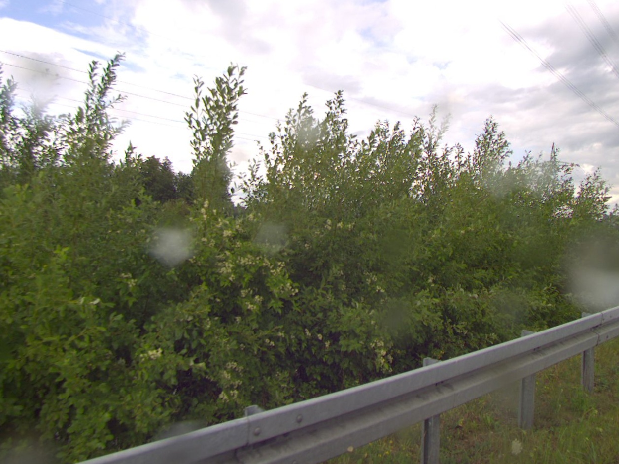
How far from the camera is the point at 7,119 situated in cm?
620

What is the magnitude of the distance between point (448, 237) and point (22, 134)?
5.65 metres

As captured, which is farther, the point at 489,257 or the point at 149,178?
the point at 489,257

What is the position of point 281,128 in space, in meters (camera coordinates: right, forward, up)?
(-0.46, 8.09, 1.64)

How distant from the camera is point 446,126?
8.21m

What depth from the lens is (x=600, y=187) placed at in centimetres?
932

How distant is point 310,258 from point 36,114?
12.8 feet

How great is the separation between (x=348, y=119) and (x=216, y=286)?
107 inches

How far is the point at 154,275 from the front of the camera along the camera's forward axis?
3919 mm

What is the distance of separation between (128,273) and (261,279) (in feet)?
3.78

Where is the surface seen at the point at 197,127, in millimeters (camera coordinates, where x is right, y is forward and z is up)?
(-969, 4242, 869)

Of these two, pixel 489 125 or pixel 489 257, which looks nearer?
pixel 489 257

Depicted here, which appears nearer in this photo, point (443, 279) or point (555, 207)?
point (443, 279)

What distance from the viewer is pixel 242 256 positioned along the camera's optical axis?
4.37 m

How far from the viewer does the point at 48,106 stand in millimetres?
6359

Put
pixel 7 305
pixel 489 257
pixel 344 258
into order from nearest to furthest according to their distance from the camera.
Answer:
pixel 7 305 < pixel 344 258 < pixel 489 257

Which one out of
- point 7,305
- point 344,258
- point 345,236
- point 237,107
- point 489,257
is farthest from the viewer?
point 489,257

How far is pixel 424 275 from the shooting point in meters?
5.89

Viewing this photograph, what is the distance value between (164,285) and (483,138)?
615 cm

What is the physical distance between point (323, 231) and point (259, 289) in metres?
0.85

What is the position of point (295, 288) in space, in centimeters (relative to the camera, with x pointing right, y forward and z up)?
(-15, 524, -58)

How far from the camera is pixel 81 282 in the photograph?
164 inches

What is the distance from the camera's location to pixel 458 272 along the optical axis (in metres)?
6.29
